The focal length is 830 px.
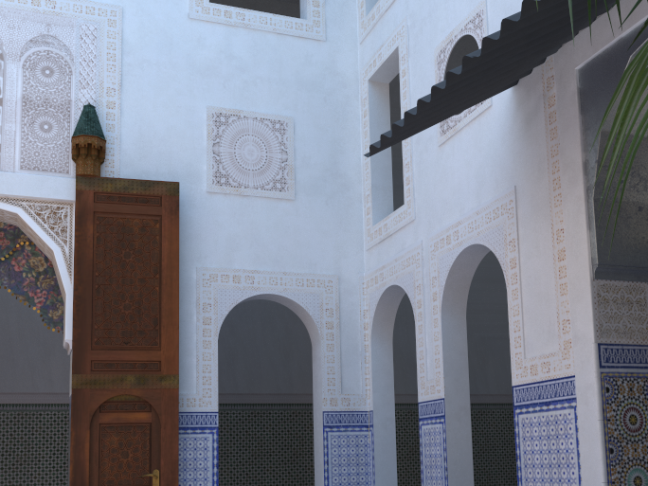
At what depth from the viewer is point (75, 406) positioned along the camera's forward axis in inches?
177

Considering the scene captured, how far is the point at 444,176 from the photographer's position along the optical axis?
4.40 metres

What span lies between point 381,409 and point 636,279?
2254 mm

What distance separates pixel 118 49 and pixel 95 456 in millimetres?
2408

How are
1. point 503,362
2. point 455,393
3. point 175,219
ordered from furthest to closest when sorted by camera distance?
point 503,362 → point 175,219 → point 455,393

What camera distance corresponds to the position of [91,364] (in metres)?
4.58

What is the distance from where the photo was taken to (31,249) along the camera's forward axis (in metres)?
4.99

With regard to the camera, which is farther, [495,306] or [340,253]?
[495,306]

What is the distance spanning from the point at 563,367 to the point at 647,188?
777 mm

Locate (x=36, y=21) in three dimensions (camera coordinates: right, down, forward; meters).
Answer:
(-1.66, -1.27, 5.06)

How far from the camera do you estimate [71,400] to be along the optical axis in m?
4.50

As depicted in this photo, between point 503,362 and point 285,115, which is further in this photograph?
point 503,362

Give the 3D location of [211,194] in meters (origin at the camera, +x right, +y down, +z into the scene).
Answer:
(-0.68, -0.29, 5.15)

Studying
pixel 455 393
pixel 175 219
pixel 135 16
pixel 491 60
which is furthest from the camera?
pixel 135 16

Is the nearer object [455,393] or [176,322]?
[455,393]

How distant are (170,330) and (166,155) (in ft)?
3.56

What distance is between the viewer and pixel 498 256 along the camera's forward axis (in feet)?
12.5

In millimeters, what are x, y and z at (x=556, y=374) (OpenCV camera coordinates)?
(943, 531, 3292)

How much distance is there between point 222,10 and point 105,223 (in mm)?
1620

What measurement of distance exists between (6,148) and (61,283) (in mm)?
803

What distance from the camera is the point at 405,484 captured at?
749 centimetres

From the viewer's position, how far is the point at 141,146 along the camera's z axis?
5.09 meters

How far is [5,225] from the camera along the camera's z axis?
497 cm
